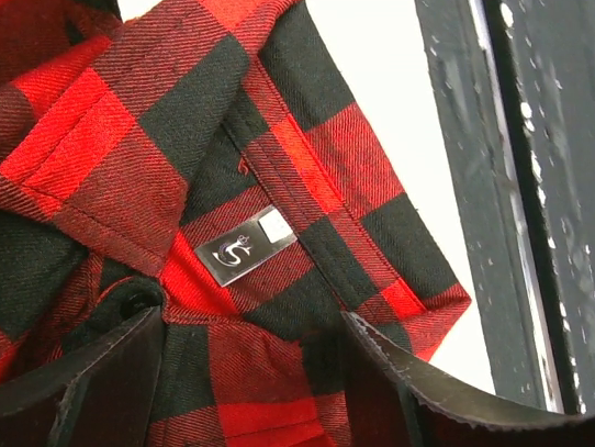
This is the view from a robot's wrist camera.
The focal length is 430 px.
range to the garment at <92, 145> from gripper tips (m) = 0.075
